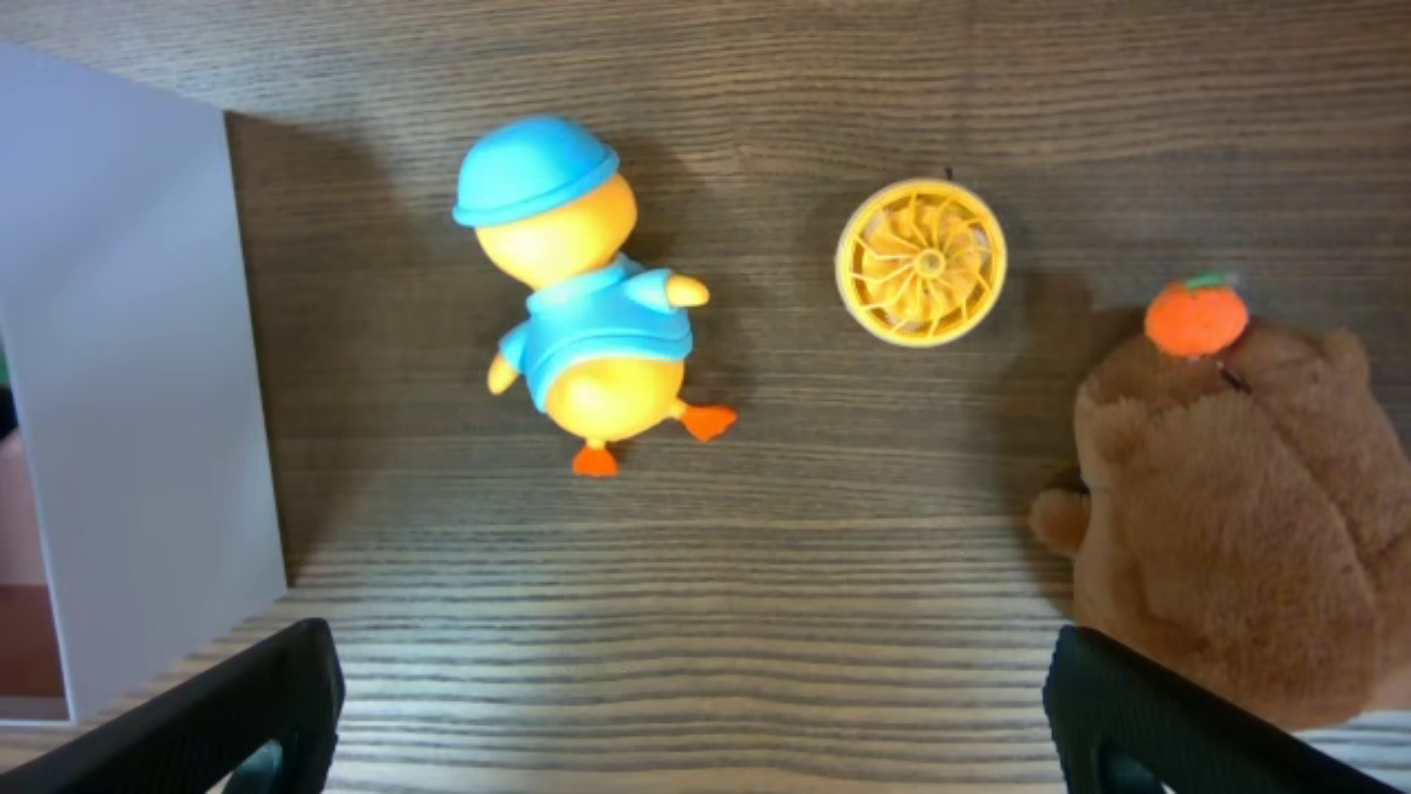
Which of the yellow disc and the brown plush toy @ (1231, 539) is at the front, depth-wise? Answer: the brown plush toy
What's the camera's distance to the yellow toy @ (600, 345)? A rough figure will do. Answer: 21 cm
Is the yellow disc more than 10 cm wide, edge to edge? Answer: no
